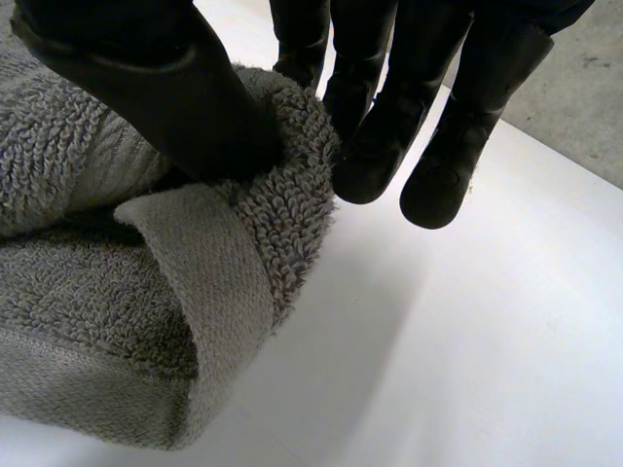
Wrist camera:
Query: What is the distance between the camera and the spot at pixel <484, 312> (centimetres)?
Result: 21.8 centimetres
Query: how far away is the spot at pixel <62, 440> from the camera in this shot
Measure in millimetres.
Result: 115 millimetres
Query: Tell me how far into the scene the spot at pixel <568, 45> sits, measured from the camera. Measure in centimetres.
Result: 46.7 centimetres
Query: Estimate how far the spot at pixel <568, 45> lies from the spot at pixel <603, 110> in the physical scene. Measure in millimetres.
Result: 94 millimetres
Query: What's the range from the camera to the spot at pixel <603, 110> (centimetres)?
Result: 47.9 centimetres
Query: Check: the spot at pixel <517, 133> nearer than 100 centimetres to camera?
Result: Yes
